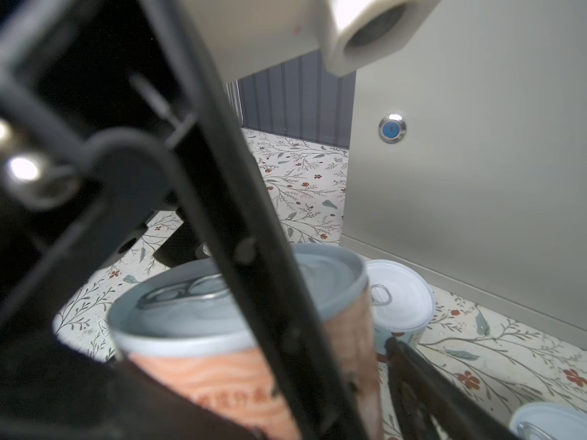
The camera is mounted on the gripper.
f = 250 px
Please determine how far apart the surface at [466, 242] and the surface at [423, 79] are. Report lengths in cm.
16.2 cm
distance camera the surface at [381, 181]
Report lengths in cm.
29.6 cm
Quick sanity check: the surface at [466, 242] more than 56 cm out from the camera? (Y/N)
N
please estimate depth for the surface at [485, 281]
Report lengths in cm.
29.2 cm
